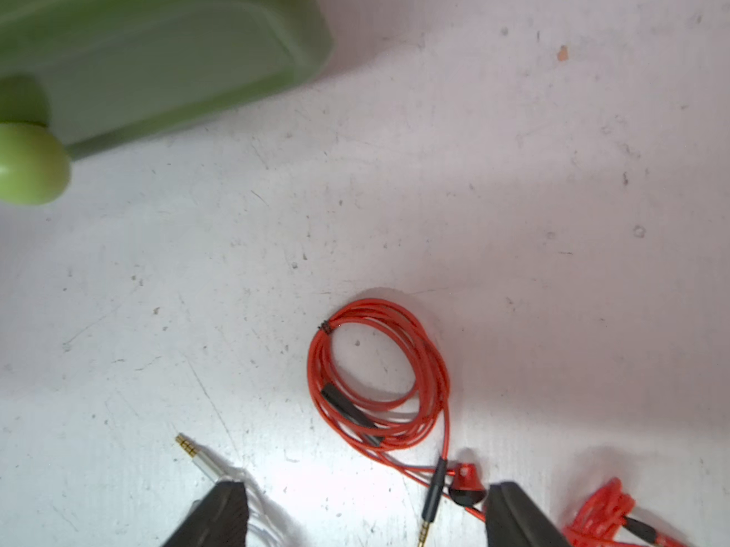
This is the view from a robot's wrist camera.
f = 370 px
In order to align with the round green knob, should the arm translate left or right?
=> left
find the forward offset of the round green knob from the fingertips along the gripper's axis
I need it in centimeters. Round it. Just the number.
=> 5
